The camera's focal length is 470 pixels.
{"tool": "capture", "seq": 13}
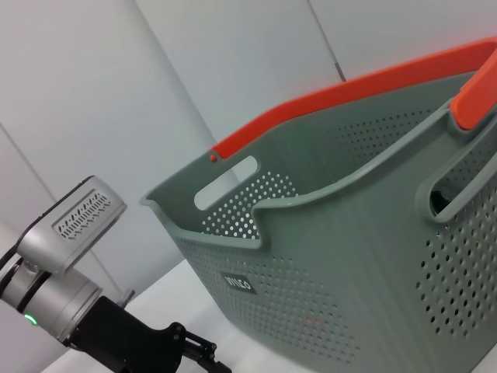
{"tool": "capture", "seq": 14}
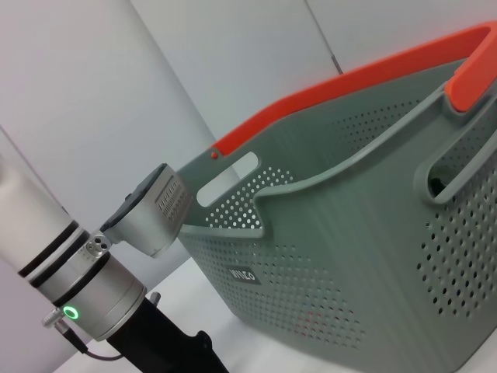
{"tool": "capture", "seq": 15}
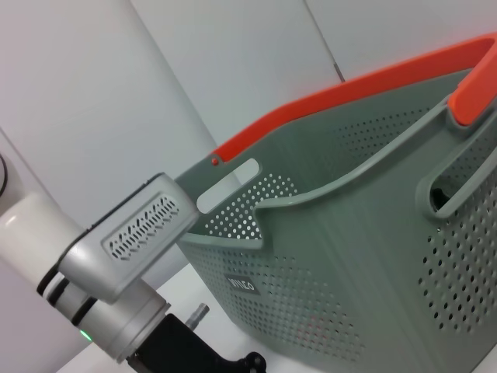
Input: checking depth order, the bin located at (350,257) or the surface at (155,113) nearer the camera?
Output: The bin located at (350,257) is in front.
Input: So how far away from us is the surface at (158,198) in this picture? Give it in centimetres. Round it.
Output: The depth is 33 cm.
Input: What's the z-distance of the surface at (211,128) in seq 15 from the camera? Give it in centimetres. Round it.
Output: Roughly 85 cm.
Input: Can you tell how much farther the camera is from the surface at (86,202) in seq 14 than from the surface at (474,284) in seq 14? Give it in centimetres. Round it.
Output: 48 cm, approximately.
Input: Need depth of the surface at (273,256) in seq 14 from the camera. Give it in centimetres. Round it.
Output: The surface at (273,256) in seq 14 sits about 37 cm away.
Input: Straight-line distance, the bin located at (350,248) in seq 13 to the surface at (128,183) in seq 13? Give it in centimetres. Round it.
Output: Best guess: 62 cm.
